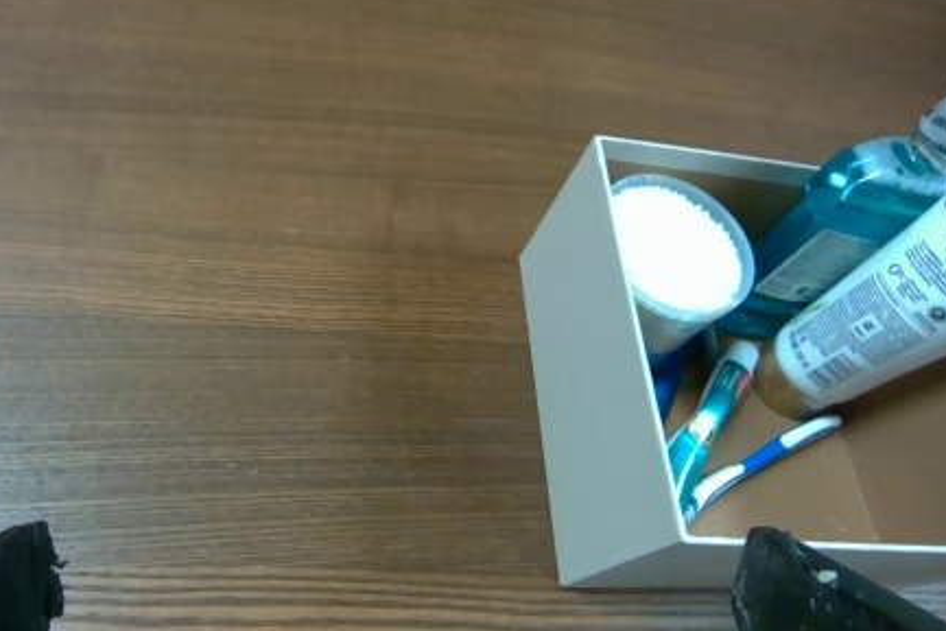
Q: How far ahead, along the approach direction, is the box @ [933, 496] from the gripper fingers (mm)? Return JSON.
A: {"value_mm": 197}
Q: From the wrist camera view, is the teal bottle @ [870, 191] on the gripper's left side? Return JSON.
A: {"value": false}
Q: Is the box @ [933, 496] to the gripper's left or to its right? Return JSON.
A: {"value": "right"}
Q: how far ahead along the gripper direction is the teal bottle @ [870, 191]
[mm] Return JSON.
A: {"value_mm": 232}
